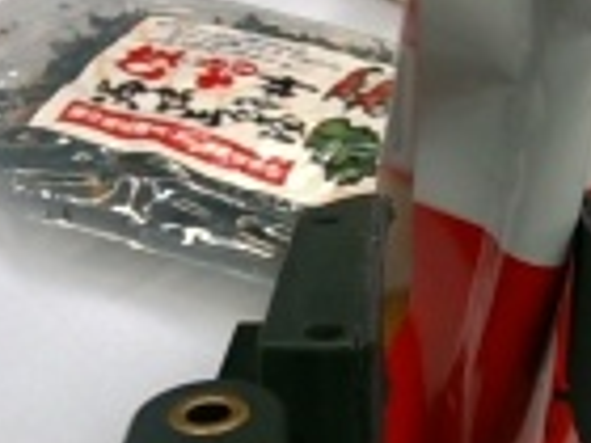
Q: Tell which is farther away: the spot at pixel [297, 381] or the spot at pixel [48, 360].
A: the spot at pixel [48, 360]
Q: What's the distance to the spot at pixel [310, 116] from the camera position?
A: about 33.2 cm
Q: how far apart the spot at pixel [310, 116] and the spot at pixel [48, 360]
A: about 12.4 cm
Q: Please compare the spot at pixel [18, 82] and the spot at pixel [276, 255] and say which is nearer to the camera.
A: the spot at pixel [276, 255]
